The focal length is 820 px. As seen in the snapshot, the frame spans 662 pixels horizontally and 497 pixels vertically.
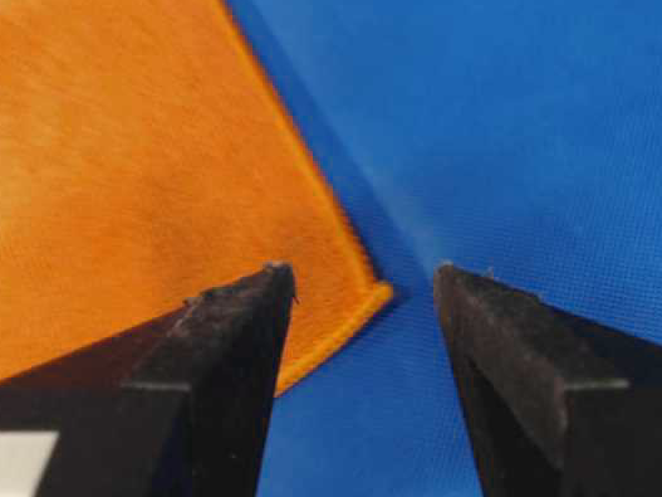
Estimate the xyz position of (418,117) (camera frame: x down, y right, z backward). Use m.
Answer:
(-0.038, 0.025, -0.234)

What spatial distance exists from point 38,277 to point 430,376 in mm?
111

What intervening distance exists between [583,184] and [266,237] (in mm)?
88

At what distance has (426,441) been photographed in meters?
0.204

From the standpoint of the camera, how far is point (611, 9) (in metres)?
0.241

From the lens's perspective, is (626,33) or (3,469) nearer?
(3,469)

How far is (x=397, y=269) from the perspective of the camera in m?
0.219

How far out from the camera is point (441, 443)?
0.666ft

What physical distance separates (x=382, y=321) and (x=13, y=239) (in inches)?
4.21

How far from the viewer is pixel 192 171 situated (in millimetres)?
235

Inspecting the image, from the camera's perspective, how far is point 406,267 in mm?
219

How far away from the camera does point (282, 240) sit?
0.225m

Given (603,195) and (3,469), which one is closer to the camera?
(3,469)

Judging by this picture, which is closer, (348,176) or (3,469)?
(3,469)

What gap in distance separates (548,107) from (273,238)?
8.7cm

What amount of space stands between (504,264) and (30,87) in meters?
0.150

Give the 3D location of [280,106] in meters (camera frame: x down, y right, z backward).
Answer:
(-0.042, -0.015, -0.239)

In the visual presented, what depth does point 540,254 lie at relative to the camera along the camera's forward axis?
0.711 ft

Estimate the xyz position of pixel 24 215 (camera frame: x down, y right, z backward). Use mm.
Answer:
(-9, -87, -234)

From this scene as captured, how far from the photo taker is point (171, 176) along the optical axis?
0.235m

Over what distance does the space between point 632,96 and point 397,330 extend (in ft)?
0.314
